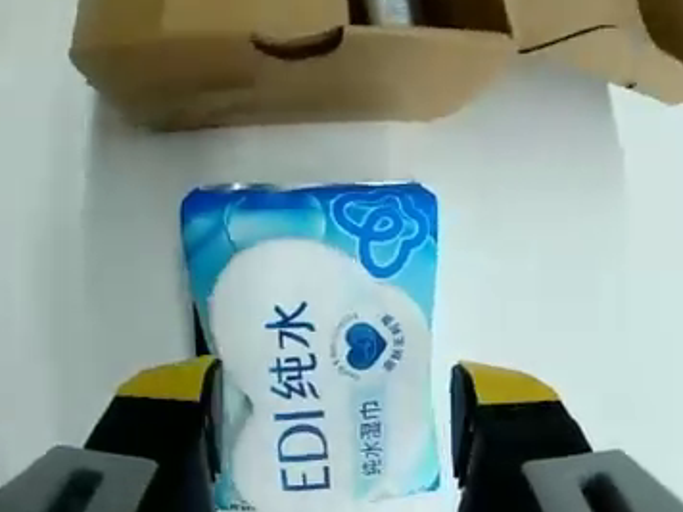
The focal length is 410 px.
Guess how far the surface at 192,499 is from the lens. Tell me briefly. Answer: The surface at 192,499 is at a depth of 7.0 cm.
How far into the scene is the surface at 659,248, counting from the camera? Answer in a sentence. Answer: The distance from the camera to the surface at 659,248 is 23.5 cm.
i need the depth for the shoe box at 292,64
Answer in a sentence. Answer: Along the camera's viewing axis, the shoe box at 292,64 is 12.6 cm out.
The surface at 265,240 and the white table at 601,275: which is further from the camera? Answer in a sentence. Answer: Out of the surface at 265,240 and the white table at 601,275, the one further from the camera is the white table at 601,275.
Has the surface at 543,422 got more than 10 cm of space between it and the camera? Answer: No.
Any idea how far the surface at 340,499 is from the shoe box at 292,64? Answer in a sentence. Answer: A straight line from the surface at 340,499 to the shoe box at 292,64 would be 16.3 cm long.
